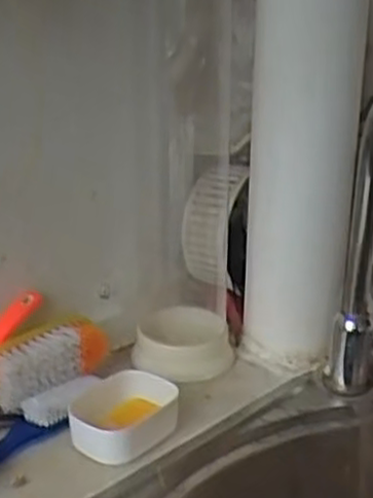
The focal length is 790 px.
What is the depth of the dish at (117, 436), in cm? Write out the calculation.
Endpoints: (67, 417), (178, 417)
Physical size: about 10.6 cm
Size in pixels = 178 - 67 = 111 px
Depth = focal length * physical size / size in pixels = 790 * 10.6 / 111 = 75.4 cm
